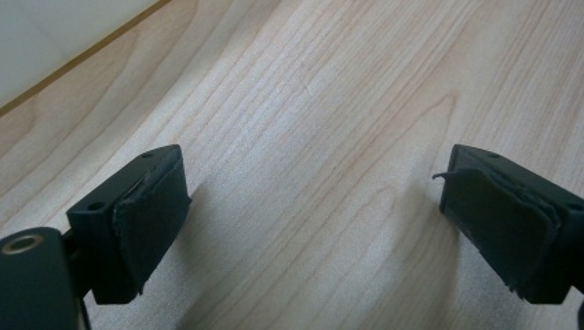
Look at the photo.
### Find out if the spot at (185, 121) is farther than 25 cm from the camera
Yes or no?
no

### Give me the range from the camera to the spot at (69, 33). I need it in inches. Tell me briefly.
The spot at (69, 33) sits 4.5 in from the camera.

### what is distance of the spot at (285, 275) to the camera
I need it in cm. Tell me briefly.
In camera coordinates, the spot at (285, 275) has a depth of 9.1 cm.

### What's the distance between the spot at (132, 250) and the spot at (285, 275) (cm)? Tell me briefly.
The distance of the spot at (132, 250) from the spot at (285, 275) is about 4.5 cm.

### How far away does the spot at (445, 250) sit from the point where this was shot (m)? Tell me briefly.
From the lens, the spot at (445, 250) is about 0.094 m away.

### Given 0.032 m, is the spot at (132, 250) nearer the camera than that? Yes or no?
no

